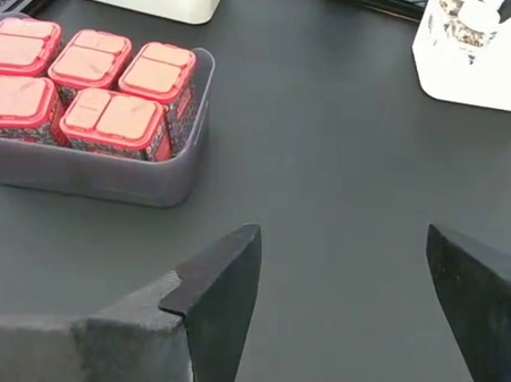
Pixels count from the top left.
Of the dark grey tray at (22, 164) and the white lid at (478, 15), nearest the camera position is the dark grey tray.
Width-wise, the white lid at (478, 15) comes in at 5 centimetres.
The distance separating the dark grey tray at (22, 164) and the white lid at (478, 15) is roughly 48 centimetres.
